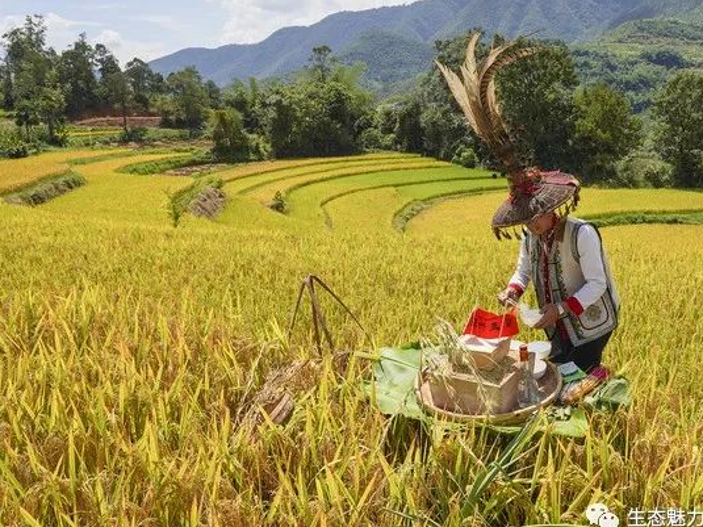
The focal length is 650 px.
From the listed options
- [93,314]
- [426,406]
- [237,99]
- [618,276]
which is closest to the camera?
[426,406]

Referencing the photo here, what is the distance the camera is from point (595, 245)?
237 cm

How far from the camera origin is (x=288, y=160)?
35791 millimetres

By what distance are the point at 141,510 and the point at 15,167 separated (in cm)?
2365

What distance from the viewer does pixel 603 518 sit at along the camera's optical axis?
3.50ft

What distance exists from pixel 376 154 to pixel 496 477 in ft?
125

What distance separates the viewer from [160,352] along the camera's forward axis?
2.05 meters

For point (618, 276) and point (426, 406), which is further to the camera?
point (618, 276)

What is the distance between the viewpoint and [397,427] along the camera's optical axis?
4.88ft

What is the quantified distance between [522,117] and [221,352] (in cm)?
3257

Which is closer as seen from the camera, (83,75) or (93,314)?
(93,314)

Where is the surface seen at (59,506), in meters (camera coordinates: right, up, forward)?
(-0.54, -0.45, 1.23)

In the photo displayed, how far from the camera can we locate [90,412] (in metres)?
1.56

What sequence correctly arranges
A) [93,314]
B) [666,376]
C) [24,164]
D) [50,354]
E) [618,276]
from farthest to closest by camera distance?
[24,164]
[618,276]
[666,376]
[93,314]
[50,354]

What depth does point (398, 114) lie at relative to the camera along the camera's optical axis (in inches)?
1611

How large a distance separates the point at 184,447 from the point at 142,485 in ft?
0.44

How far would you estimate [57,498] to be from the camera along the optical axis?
1.23 m

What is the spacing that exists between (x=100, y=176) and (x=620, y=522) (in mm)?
23854

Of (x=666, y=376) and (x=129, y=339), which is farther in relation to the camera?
(x=666, y=376)

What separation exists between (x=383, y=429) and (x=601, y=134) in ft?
110

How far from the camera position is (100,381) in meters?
1.79

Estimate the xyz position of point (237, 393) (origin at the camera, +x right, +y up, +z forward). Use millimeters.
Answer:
(-310, -353, 1775)

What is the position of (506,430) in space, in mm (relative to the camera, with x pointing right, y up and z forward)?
(314, -338, 1313)
